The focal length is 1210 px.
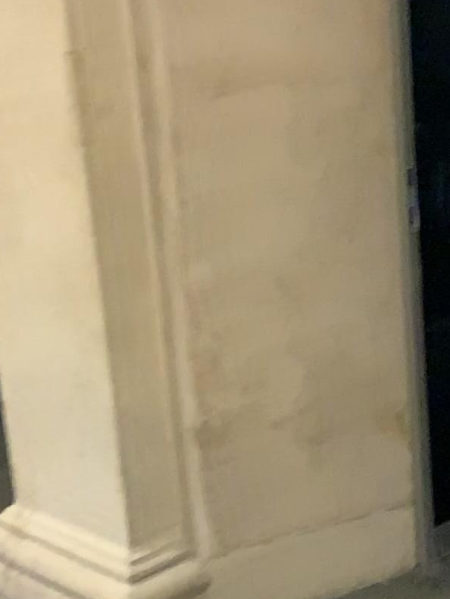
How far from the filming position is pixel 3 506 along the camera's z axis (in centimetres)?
396

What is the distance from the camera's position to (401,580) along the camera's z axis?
10.8 feet

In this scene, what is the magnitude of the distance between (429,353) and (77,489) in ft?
3.31

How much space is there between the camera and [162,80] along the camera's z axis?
112 inches

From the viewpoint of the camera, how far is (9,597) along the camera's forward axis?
3374 millimetres

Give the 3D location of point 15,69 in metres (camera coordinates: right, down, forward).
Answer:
(-0.51, -0.56, 2.98)

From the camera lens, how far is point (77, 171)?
2.86 m

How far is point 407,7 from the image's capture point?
3048mm

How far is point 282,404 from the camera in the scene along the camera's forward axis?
3092mm

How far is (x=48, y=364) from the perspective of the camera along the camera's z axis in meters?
3.11

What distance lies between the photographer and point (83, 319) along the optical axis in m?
2.99

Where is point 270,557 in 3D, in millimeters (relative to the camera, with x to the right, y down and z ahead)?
(120, 674, 3153)

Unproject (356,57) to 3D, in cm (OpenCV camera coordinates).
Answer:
(32, -60, 301)

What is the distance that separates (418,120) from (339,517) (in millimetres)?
1064
